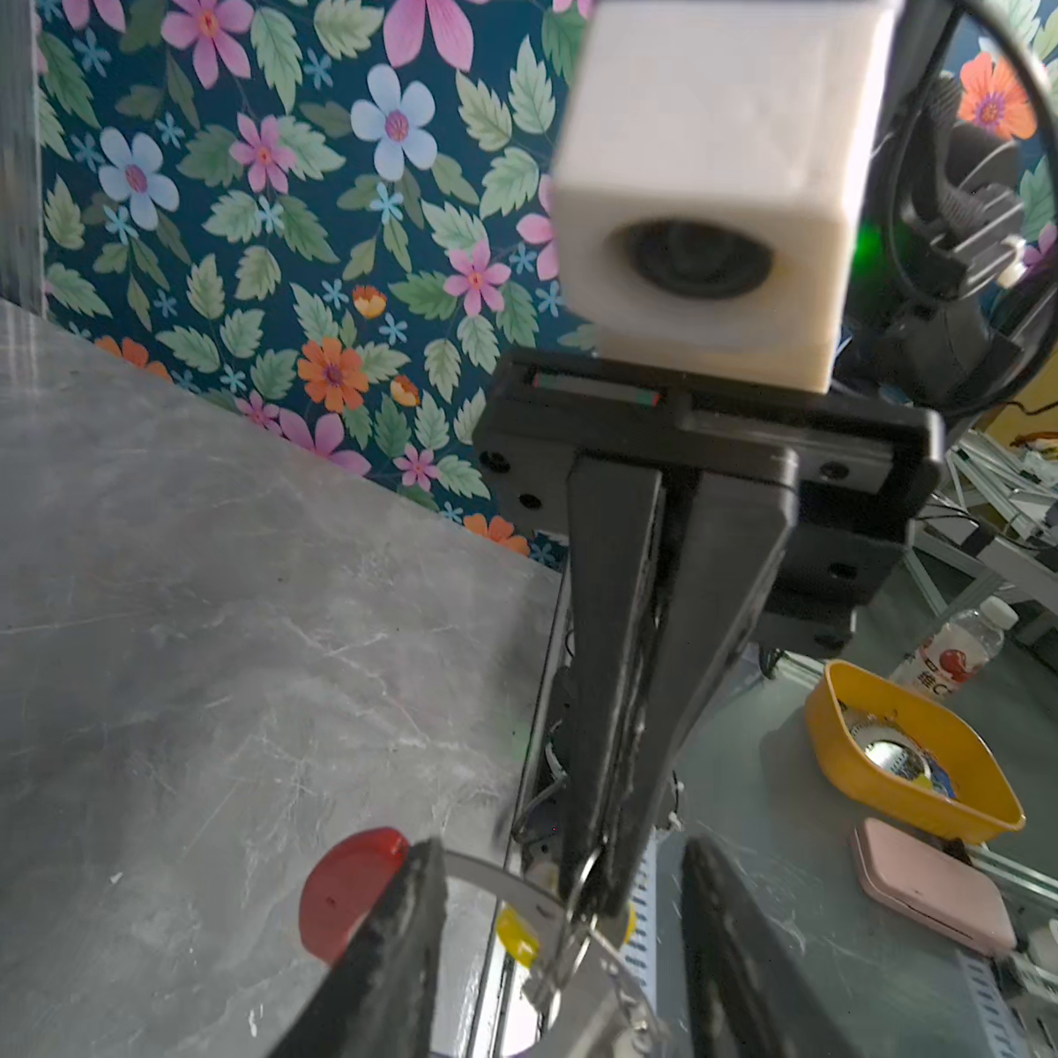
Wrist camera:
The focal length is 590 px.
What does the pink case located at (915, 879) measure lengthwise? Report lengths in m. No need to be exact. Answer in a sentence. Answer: That's around 0.18 meters.
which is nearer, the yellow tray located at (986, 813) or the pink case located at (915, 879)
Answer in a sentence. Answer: The pink case sits closer.
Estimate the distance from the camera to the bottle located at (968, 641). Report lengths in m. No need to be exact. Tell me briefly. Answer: Estimated at 0.79 meters.
